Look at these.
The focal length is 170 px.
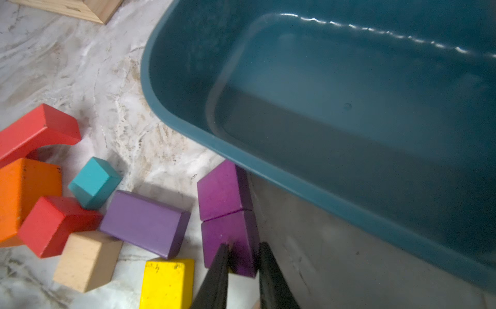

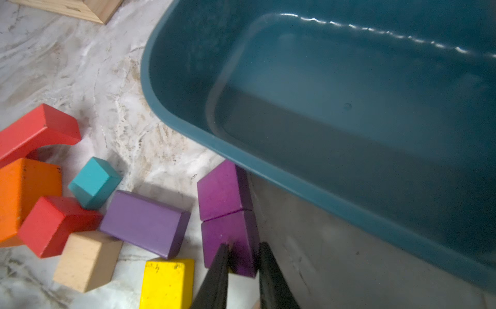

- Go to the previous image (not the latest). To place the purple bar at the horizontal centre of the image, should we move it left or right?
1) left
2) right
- 2
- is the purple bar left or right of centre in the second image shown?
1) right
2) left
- 2
